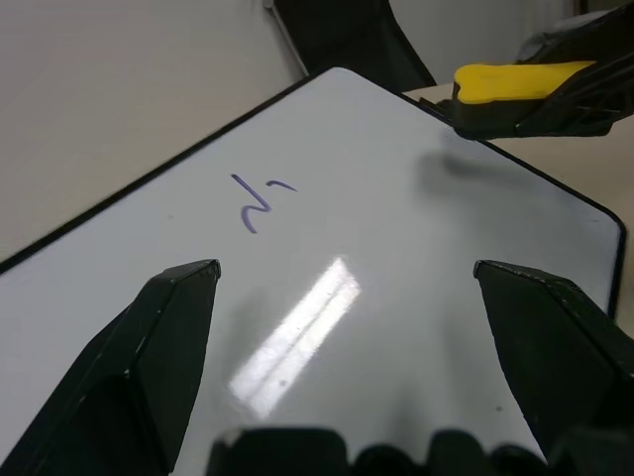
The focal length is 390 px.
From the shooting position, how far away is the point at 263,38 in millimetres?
778

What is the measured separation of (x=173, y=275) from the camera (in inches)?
3.38

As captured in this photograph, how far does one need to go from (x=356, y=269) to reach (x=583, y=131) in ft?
0.381

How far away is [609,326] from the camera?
67 millimetres

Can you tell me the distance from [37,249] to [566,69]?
0.228 metres

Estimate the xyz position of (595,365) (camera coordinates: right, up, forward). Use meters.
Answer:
(0.045, -0.020, 0.063)

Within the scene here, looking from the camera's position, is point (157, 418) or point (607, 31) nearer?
point (157, 418)

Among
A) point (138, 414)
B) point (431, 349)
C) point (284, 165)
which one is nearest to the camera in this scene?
point (138, 414)

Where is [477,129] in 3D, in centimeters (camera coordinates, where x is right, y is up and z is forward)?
(7.5, 5.2, 18.1)

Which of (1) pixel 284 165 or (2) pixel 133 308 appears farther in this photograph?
(1) pixel 284 165

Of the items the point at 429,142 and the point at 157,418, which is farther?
the point at 429,142

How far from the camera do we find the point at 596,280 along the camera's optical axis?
195mm

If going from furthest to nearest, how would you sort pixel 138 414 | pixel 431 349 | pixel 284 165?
pixel 284 165 → pixel 431 349 → pixel 138 414

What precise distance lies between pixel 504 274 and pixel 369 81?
0.205 meters

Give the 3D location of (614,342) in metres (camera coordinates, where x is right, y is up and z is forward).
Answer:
(0.049, -0.017, 0.063)

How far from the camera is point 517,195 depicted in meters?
0.223

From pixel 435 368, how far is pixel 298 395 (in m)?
0.048

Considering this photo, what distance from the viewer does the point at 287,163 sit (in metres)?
0.202

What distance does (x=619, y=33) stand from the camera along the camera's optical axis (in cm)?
17.0

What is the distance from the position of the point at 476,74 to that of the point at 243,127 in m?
0.120

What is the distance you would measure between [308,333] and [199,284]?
63 millimetres

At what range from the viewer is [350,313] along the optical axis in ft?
0.496

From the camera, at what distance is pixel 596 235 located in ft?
0.706
